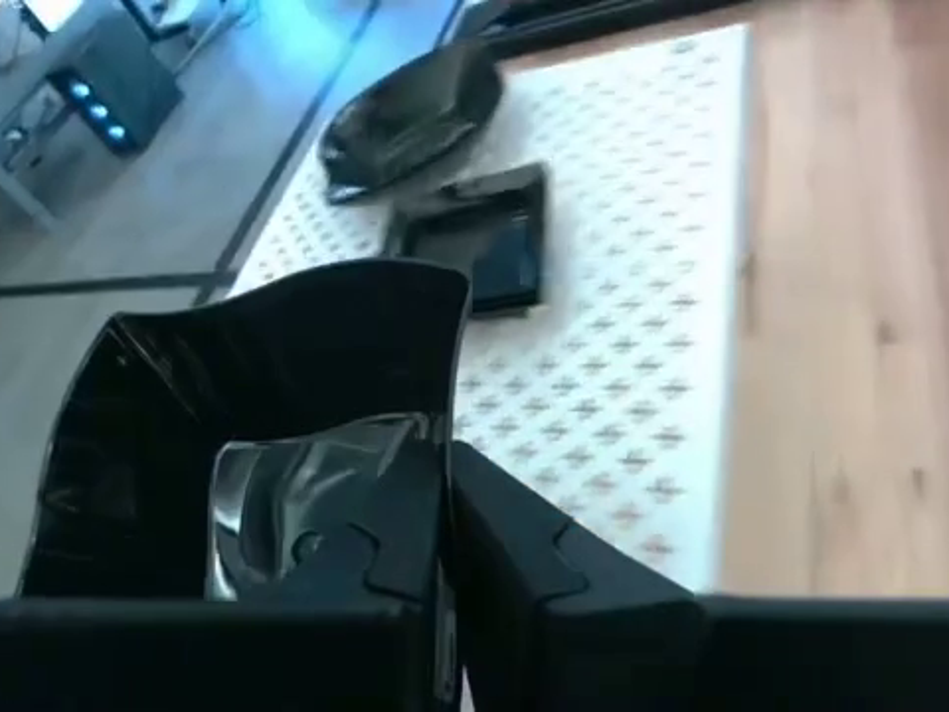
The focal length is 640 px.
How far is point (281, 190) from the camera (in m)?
2.40
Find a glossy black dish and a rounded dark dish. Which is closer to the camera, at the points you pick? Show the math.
Glossy black dish: at (467, 228), depth ≈ 24.1 cm
Rounded dark dish: at (428, 107), depth ≈ 28.2 cm
Comparison: 24.1 < 28.2
Answer: glossy black dish
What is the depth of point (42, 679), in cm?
3.6
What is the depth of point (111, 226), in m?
2.89
